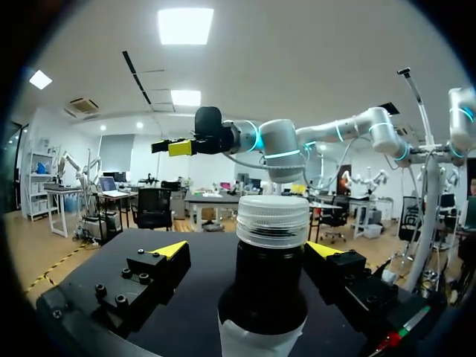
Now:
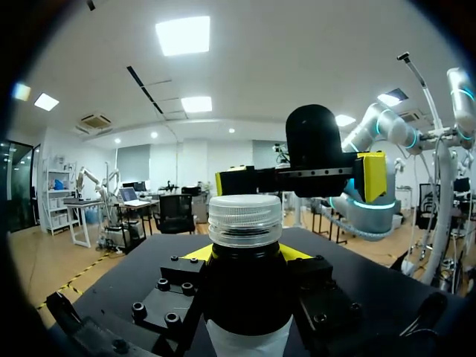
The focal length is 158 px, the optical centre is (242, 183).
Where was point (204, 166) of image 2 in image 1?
[186, 161]
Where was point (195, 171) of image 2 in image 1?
[177, 165]
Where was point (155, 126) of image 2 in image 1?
[141, 116]
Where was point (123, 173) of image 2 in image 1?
[104, 162]
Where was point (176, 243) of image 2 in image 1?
[151, 240]
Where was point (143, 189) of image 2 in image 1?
[124, 180]
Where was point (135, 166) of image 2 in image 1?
[117, 156]
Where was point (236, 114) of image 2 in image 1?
[224, 112]
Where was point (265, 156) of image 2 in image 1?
[249, 156]
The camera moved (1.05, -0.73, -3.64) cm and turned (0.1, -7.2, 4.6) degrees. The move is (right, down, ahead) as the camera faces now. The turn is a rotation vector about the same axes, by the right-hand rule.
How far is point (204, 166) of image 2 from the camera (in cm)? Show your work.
In image 1: (186, 161)
Lens distortion: small
Without the rotation = (186, 161) rotated by (-0.1, 7.2, -4.6) degrees = (206, 166)
Disparity in x = 206 - 204 = 2 px, too small to triangulate
Estimated depth ≈ 433.0 cm
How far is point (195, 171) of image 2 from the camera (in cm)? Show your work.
In image 1: (177, 165)
Lens distortion: too large to triangulate
Estimated depth ≈ 428.7 cm
